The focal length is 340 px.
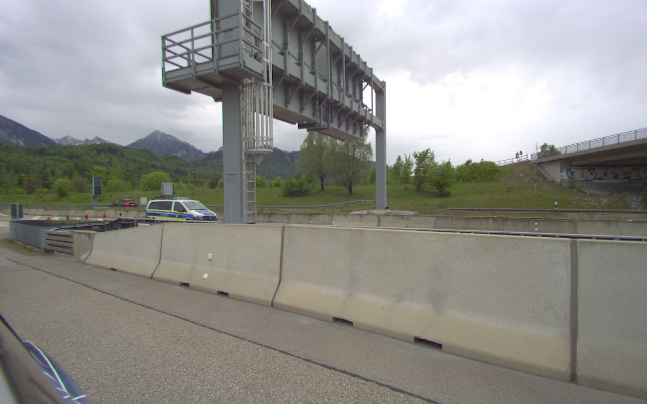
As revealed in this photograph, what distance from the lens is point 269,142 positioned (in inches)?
362

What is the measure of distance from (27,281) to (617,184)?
208ft

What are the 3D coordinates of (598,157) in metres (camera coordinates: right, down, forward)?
(37.98, -5.74, 45.63)

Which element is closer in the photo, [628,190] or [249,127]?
[249,127]

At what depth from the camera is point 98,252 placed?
8820mm

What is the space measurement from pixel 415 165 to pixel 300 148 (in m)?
19.9

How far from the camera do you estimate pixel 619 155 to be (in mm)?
41969

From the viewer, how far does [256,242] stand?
533cm

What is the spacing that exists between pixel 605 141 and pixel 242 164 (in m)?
50.4

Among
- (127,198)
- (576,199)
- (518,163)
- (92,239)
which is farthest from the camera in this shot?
(127,198)

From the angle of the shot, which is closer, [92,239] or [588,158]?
[92,239]

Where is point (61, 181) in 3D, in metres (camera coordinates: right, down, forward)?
(-60.99, -4.51, 79.78)

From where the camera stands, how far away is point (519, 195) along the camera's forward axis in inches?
1686

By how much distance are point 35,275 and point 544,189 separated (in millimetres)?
57614

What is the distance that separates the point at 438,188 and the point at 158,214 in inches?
1569

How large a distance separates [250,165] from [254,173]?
0.86ft

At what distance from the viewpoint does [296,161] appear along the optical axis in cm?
5919

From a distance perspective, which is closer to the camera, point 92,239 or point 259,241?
point 259,241

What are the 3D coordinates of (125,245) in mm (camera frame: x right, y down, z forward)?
(-4590, 1030, 7993)

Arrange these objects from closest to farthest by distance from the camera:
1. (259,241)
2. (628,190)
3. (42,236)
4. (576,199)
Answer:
(259,241)
(42,236)
(576,199)
(628,190)

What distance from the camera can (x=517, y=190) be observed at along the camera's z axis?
50014 mm

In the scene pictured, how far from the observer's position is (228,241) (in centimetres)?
578

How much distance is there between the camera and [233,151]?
31.1 ft
